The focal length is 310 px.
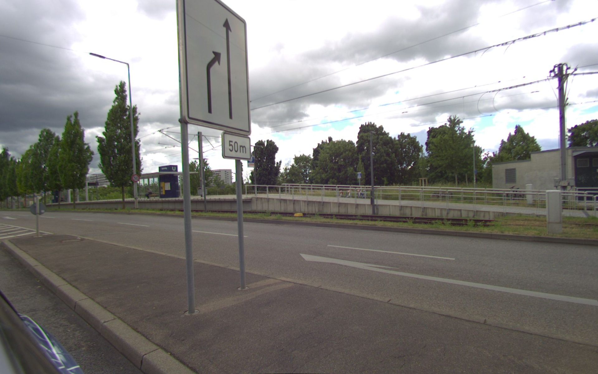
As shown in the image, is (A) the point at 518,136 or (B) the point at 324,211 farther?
(A) the point at 518,136

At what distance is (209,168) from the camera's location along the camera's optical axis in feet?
179

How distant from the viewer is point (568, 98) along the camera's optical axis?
55.0ft

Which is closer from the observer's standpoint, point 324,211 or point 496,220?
point 496,220

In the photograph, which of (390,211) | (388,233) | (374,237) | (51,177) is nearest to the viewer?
(374,237)

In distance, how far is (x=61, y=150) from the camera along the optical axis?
35.9 m

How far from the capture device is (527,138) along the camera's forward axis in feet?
133

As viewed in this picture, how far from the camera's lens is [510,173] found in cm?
2853

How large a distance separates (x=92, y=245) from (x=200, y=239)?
9.40 ft

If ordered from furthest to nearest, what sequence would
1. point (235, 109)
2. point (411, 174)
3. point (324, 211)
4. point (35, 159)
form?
point (411, 174), point (35, 159), point (324, 211), point (235, 109)

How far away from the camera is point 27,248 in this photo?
7.81 m

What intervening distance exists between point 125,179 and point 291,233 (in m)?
20.2

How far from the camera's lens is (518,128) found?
135ft

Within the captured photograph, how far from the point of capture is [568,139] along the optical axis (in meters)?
18.8

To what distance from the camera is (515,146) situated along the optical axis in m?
42.5

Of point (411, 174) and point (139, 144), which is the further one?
point (411, 174)

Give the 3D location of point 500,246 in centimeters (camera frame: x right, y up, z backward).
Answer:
(495, -140, -749)

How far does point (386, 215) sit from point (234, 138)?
14.6m

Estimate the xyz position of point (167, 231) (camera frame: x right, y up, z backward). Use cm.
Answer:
(-496, -171, -1217)

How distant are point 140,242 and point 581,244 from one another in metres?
11.7

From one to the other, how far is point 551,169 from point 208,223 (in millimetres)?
26053

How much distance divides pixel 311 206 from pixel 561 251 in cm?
1470

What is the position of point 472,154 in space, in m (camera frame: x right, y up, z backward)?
(16.57, 2.82, -28.99)
